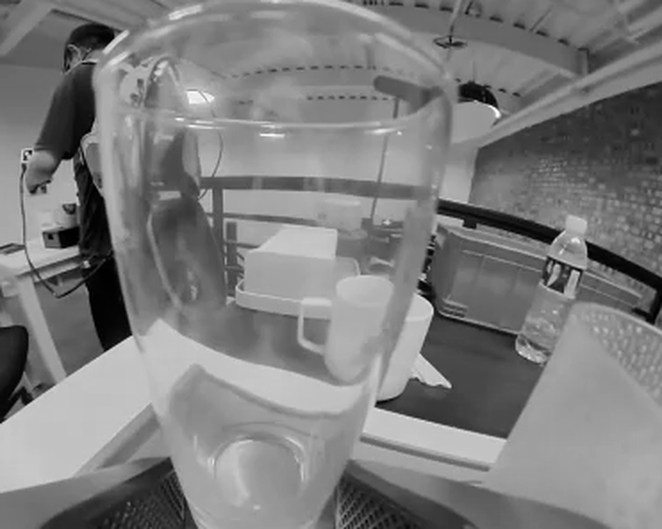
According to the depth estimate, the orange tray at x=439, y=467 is 4.3 in from the camera.
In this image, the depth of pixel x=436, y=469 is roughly 4.2 in.
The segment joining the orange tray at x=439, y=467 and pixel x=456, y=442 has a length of 5.4 in.
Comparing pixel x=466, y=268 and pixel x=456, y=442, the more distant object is pixel x=466, y=268.
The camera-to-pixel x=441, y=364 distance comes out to 13.6 in.
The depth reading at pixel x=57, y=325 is 54.6 in.
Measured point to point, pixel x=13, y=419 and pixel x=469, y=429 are 17.5 in apart.
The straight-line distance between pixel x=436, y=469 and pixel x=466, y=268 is 16.9 in.
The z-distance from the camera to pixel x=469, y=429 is 9.2 in.
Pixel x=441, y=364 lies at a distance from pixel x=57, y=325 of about 98.3 in.
